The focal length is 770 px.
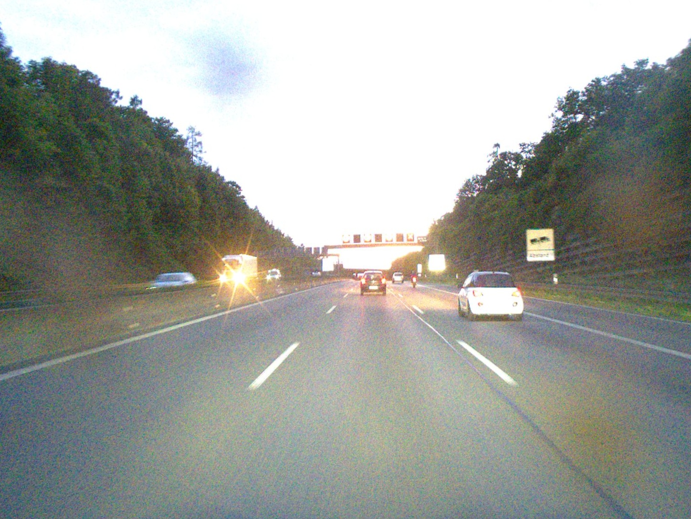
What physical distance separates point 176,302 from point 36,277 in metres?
53.5

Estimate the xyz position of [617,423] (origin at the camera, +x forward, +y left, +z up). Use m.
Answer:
(7.56, -2.72, -1.56)

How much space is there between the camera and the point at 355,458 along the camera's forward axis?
6.21 m

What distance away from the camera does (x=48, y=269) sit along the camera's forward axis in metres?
76.1

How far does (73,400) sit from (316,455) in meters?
4.12

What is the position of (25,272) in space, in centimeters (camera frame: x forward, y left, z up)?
(7133, 2887, -109)

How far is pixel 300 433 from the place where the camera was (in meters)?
7.25

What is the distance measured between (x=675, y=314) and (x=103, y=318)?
58.5 ft

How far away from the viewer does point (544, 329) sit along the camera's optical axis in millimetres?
19744

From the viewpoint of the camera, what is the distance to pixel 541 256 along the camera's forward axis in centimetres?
5529

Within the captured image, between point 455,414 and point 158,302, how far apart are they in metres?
15.3

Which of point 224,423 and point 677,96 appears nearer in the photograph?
point 224,423

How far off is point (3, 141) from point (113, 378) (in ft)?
241

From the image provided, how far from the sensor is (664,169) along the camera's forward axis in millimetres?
39253

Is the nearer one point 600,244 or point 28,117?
point 600,244

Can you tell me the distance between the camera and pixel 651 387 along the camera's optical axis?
9635 mm

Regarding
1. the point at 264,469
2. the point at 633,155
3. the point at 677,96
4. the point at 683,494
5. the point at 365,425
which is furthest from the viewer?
the point at 633,155

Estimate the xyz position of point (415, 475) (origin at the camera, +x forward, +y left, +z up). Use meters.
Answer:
(5.77, -0.53, -1.55)

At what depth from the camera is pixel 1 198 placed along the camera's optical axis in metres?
74.9

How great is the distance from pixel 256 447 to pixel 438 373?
502 centimetres

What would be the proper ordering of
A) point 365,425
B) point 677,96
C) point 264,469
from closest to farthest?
1. point 264,469
2. point 365,425
3. point 677,96

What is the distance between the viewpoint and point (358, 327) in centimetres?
2023

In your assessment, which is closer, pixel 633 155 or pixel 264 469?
pixel 264 469
